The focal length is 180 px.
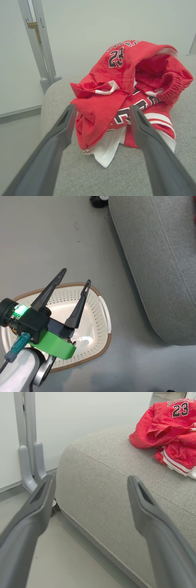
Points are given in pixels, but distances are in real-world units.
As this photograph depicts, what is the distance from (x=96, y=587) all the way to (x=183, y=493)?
364 millimetres

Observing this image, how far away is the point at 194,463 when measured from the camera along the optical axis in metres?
0.362

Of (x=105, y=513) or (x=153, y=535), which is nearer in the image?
(x=153, y=535)

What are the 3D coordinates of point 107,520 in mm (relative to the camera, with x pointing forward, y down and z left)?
(463, 75, -24)

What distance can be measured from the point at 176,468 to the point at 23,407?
55.0cm

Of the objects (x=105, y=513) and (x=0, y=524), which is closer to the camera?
(x=105, y=513)

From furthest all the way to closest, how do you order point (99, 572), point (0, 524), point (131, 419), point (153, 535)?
1. point (131, 419)
2. point (0, 524)
3. point (99, 572)
4. point (153, 535)

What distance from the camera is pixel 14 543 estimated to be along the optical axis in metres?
0.068

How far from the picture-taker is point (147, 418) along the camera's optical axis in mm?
459

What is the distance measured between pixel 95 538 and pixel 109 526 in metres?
0.089

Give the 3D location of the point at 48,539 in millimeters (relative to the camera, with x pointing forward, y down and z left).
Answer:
(637, 171, 170)

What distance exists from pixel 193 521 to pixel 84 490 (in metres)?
0.260

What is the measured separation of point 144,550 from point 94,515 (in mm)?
147

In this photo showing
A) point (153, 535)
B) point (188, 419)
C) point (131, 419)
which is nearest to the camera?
point (153, 535)

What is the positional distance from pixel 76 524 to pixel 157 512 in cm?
52.7

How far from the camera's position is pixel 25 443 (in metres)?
0.686

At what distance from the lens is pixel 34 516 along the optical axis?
0.262 ft

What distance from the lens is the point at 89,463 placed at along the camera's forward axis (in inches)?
18.67

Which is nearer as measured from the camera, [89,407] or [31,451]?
[31,451]

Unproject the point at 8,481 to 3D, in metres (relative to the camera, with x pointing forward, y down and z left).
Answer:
(0.710, -0.033, 0.362)

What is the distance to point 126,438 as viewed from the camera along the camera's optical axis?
1.718 feet

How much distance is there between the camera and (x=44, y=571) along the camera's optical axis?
1.816 ft

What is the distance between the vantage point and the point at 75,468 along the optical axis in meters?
0.503
